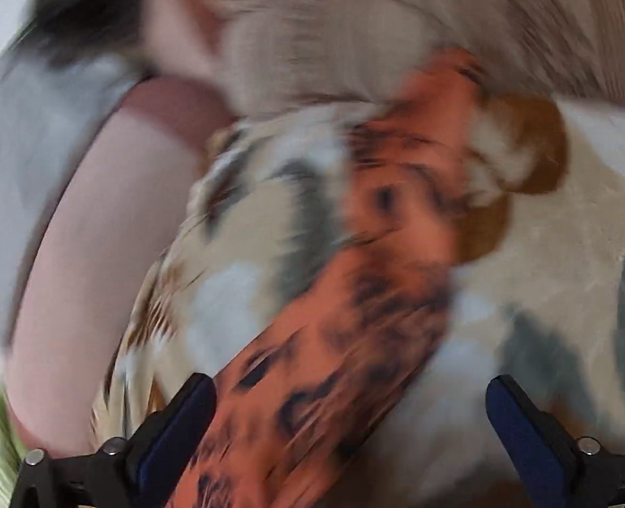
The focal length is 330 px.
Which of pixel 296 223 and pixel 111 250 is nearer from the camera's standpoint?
pixel 296 223

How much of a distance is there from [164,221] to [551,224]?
47.3 cm

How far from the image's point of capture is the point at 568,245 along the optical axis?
0.304 feet

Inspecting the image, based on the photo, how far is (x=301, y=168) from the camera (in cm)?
22.6

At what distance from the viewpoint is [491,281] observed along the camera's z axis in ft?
0.369

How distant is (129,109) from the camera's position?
0.422 metres

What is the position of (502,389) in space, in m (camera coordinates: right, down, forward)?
(0.058, 0.041, 0.082)

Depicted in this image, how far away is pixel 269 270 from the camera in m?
0.205

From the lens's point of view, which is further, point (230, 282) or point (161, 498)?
point (230, 282)

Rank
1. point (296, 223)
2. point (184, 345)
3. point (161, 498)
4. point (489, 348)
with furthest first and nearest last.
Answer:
point (184, 345), point (296, 223), point (489, 348), point (161, 498)

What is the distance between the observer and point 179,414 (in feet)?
0.277

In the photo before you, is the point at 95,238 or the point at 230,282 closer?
the point at 230,282

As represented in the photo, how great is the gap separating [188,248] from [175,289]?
4.2cm

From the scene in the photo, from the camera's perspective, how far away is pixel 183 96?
440 mm

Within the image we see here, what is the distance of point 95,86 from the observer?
0.449 metres

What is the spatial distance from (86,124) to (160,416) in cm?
57.4

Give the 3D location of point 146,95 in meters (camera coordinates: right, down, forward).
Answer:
(-0.265, -0.251, 0.426)

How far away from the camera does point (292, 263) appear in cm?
19.5

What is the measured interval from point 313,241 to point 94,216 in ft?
1.322

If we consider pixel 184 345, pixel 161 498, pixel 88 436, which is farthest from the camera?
pixel 88 436

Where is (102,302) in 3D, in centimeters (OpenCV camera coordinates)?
(-32.6, 6.7, 42.7)

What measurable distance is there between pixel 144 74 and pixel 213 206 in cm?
34.5

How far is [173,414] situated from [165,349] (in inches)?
8.22
